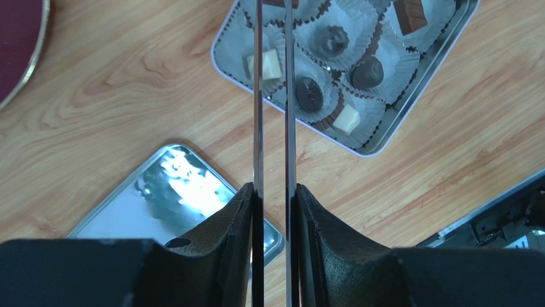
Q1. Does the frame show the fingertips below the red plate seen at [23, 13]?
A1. yes

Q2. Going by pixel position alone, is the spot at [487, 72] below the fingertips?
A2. no

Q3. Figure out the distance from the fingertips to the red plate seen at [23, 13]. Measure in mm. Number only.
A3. 267

